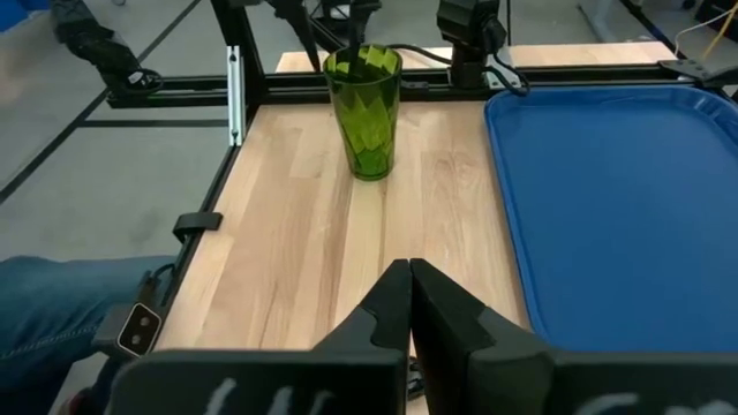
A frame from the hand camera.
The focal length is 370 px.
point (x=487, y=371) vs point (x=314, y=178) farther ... point (x=314, y=178)
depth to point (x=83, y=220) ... 65.4 inches
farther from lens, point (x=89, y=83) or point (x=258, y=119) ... point (x=89, y=83)
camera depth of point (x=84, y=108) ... 91.7 inches
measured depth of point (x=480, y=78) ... 23.1 inches
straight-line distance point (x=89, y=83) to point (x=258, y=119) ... 106.2 inches
